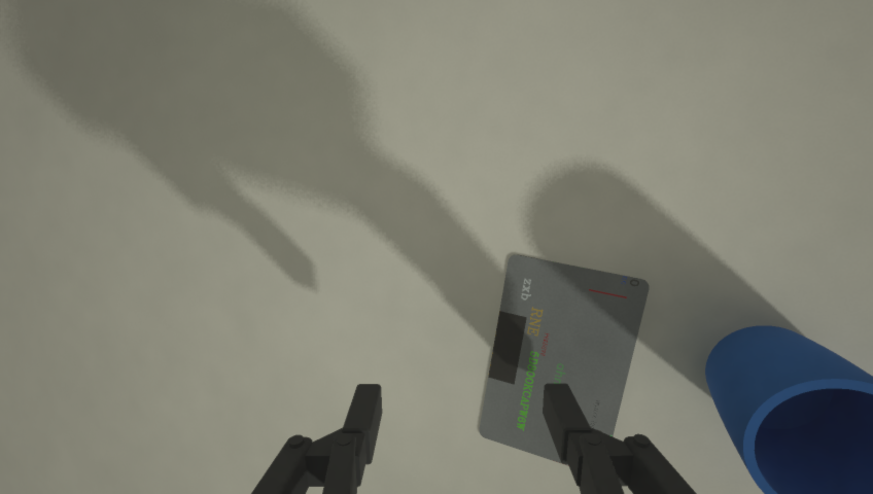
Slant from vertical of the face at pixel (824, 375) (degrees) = 2°
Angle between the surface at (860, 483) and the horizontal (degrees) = 89°
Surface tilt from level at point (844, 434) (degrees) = 87°
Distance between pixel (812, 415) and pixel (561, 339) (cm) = 8.4 cm
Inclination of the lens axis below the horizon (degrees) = 69°
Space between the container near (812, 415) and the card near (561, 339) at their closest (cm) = 2.5 cm
